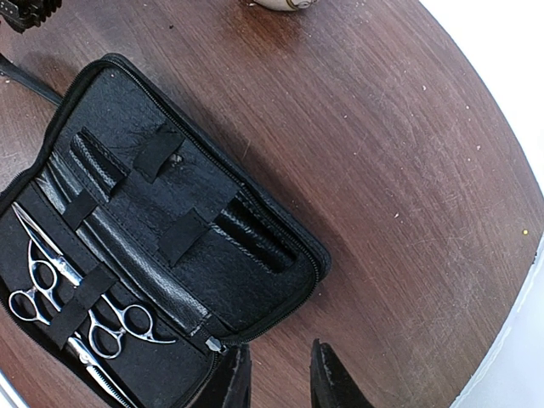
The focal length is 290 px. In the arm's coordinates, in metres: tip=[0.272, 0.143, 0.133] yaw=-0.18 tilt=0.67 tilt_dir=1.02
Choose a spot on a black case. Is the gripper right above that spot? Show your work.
Black case: pixel (131, 189)
Going straight down, the gripper lands at: (240, 310)
Gap right in the picture ≈ -0.077 m
Gap up in the picture ≈ 0.082 m
Picture right, in the arm's axes = (cos(yaw), sin(yaw)) = (cos(-0.18), sin(-0.18)) = (0.984, -0.179)
Picture up, in the arm's axes = (-sin(yaw), cos(yaw)) = (0.179, 0.984)
Move = gap right × picture right + gap up × picture up = -0.077 × (0.984, -0.179) + 0.082 × (0.179, 0.984) = (-0.061, 0.094) m
New position = tip + move = (0.272, 0.143) + (-0.061, 0.094) = (0.211, 0.237) m
Length of the move = √((-0.061)² + 0.094²) = 0.112 m
Lined up (within 0.02 m)? 0.112 ≥ 0.02, so no
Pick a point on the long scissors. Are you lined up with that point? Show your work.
Long scissors: pixel (57, 263)
Going straight down, the gripper lands at: (240, 310)
Gap right in the picture ≈ -0.139 m
Gap up in the picture ≈ 0.027 m
Picture right, in the arm's axes = (cos(yaw), sin(yaw)) = (cos(-0.18), sin(-0.18)) = (0.984, -0.179)
Picture up, in the arm's axes = (-sin(yaw), cos(yaw)) = (0.179, 0.984)
Move = gap right × picture right + gap up × picture up = -0.139 × (0.984, -0.179) + 0.027 × (0.179, 0.984) = (-0.132, 0.051) m
New position = tip + move = (0.272, 0.143) + (-0.132, 0.051) = (0.140, 0.194) m
Length of the move = √((-0.132)² + 0.051²) = 0.142 m
Lined up (within 0.02 m)? 0.142 ≥ 0.02, so no
